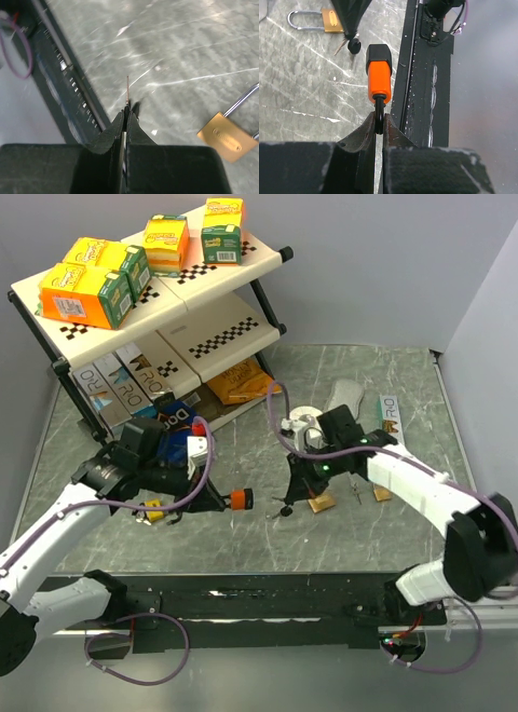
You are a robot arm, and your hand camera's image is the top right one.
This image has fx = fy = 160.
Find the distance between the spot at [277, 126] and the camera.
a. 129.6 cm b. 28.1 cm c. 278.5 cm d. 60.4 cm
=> b
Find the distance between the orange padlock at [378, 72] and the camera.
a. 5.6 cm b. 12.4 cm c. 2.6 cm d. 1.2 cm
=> b
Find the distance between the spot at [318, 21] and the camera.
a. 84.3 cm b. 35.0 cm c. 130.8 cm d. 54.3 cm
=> b
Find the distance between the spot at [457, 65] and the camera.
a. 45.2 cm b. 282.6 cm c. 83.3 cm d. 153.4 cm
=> a
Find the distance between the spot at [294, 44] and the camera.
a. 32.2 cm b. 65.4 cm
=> a
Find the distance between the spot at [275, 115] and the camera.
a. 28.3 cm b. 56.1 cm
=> a
